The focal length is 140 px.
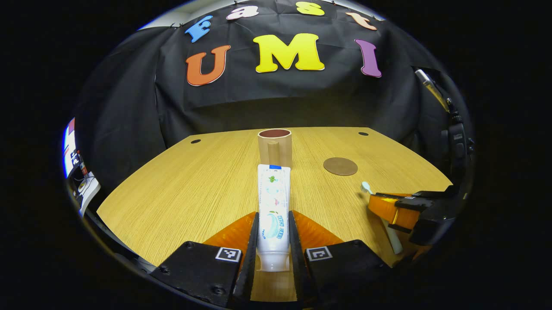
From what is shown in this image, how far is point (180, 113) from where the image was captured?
612 millimetres

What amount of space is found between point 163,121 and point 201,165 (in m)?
0.61

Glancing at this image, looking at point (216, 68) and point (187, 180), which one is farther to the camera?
point (216, 68)

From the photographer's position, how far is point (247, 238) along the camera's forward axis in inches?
3.67

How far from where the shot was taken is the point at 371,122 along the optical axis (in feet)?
2.06

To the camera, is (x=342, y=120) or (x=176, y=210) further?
(x=342, y=120)

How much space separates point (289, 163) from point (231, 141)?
31.0 cm

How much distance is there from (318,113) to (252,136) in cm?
34.8

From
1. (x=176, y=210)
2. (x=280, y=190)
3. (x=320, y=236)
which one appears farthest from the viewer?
(x=176, y=210)

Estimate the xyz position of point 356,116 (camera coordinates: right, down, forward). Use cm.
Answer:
(44.5, -25.8, 61.5)

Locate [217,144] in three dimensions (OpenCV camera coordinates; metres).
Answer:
(-0.221, -0.060, 0.500)

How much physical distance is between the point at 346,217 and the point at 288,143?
0.18m

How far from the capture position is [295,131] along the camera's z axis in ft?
1.92

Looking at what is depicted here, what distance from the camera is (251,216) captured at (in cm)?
13.4

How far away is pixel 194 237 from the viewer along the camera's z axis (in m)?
0.14

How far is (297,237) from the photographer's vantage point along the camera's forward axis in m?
0.09

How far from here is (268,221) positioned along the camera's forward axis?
0.12 meters

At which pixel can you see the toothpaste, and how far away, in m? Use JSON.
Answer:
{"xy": [273, 202], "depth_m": 0.133}
